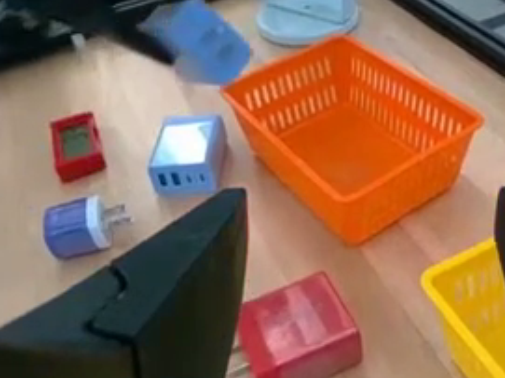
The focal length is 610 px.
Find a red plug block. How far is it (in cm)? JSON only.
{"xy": [297, 328], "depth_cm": 30.2}
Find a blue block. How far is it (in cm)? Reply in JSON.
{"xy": [189, 146], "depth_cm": 42.8}
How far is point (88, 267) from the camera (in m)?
0.382
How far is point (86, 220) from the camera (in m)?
0.377
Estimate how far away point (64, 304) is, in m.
0.065
